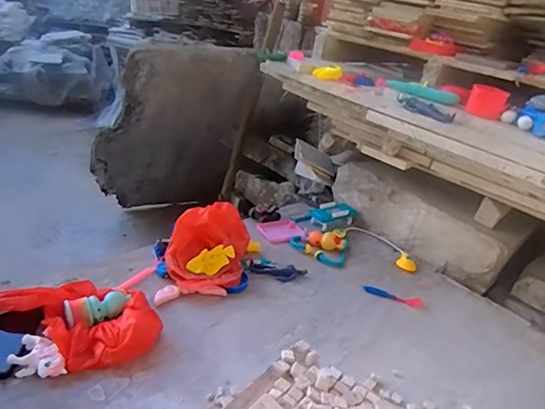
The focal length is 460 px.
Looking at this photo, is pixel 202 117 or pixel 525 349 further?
pixel 202 117

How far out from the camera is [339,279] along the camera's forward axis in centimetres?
106.5

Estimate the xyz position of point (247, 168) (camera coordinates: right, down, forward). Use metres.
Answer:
(-0.096, -0.138, 1.767)

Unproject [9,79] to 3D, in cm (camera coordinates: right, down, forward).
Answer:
(-144.6, -68.6, 246.6)

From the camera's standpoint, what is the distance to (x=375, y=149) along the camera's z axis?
1.222 meters

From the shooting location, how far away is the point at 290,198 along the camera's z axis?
151.7 centimetres

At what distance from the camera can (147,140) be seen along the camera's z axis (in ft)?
5.369

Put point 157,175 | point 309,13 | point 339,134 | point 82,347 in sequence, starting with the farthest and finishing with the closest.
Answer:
1. point 309,13
2. point 157,175
3. point 339,134
4. point 82,347

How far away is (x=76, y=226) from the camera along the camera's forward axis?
1.930m

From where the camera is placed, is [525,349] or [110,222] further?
[110,222]

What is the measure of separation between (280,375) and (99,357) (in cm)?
31.9

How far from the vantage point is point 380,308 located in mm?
982

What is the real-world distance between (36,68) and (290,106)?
5.027 feet

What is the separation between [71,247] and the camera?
73.77 inches

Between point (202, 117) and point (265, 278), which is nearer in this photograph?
point (265, 278)

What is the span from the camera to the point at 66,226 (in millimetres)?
1908

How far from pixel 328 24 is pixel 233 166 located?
0.619m

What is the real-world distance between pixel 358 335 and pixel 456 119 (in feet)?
1.515

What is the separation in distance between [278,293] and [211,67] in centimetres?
76.6

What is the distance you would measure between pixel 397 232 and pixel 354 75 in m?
0.429

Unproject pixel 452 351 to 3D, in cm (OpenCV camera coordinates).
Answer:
(33.6, 27.4, 88.1)

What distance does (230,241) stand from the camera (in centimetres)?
103.6

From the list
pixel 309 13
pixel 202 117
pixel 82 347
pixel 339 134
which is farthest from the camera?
pixel 309 13
